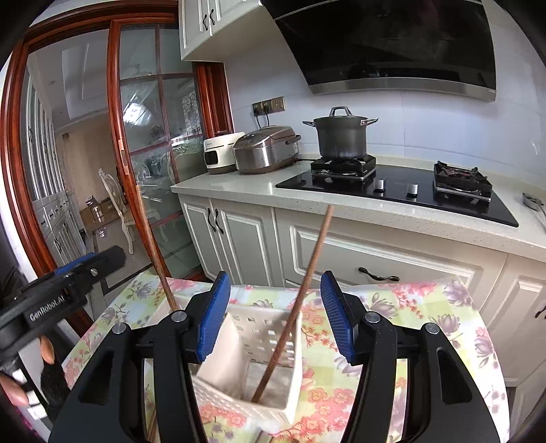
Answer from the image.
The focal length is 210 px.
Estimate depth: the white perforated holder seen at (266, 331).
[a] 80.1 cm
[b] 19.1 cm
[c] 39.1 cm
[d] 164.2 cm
[b] 19.1 cm
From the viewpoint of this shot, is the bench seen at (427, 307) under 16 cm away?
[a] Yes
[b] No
[b] No
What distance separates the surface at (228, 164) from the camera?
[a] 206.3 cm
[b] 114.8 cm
[b] 114.8 cm
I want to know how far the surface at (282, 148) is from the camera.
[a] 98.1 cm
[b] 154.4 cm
[a] 98.1 cm
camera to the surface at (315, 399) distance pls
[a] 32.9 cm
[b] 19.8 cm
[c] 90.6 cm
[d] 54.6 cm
[b] 19.8 cm
